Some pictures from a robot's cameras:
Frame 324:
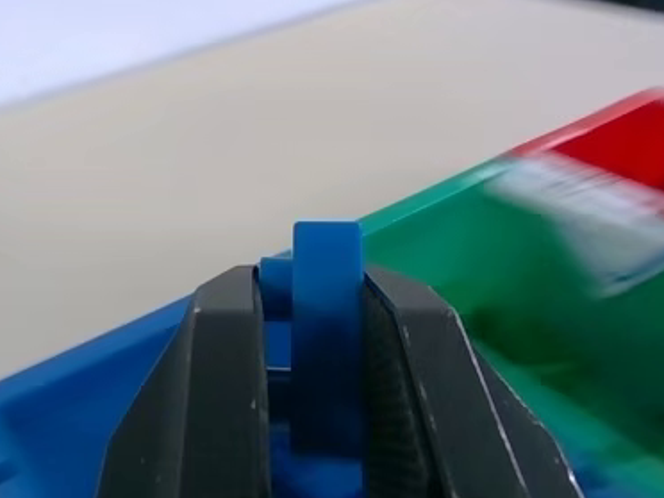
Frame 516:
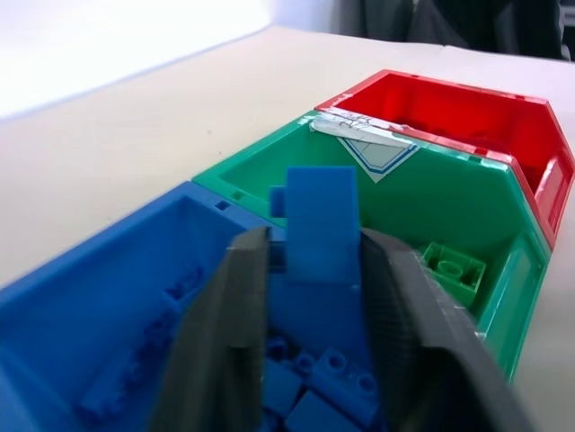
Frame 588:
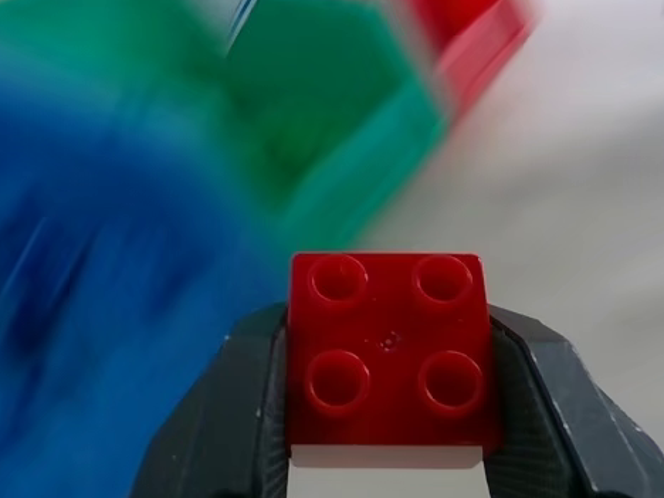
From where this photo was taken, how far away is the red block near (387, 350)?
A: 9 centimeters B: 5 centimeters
A: 9 centimeters
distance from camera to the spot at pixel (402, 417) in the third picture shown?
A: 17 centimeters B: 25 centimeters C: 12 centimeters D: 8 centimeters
D: 8 centimeters
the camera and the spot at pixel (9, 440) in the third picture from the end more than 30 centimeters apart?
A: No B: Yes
A: No
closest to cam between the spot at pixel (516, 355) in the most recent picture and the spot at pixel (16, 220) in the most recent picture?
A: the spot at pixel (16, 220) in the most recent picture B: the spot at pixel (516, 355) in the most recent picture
B: the spot at pixel (516, 355) in the most recent picture
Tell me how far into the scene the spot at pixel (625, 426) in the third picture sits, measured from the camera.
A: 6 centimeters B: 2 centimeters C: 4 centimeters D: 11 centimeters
A: 6 centimeters
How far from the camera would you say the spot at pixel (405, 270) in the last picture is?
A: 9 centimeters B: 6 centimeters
A: 9 centimeters
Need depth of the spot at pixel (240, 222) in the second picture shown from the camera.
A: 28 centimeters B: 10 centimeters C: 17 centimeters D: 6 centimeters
C: 17 centimeters
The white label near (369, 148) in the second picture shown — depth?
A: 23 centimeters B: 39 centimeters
A: 23 centimeters
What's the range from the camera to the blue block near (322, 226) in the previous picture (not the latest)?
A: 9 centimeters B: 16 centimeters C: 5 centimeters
A: 9 centimeters
